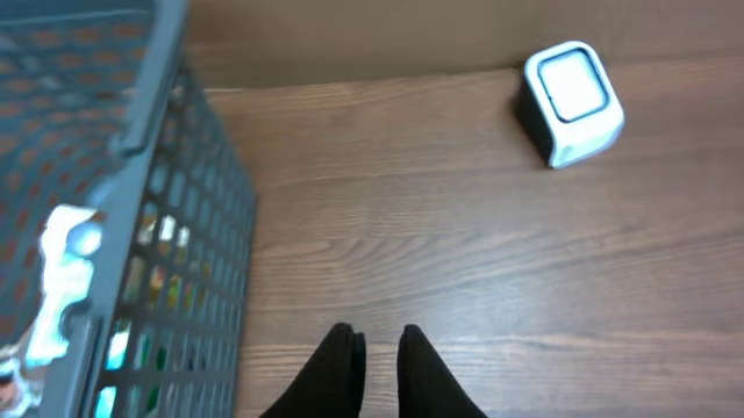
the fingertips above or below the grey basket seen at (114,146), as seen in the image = Below.
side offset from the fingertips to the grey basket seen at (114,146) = Left 0.144 meters.
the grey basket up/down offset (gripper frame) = Up 0.012 meters.
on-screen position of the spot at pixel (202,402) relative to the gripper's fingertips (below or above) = Below.
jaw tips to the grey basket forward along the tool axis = 0.133 meters.
